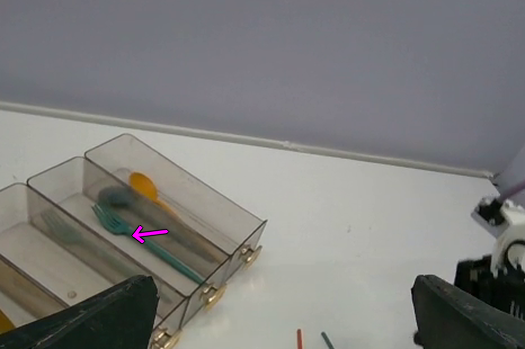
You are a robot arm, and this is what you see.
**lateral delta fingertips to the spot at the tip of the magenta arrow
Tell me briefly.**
Something like 197 mm left.

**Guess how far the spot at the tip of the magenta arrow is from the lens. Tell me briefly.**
Looks like 540 mm.

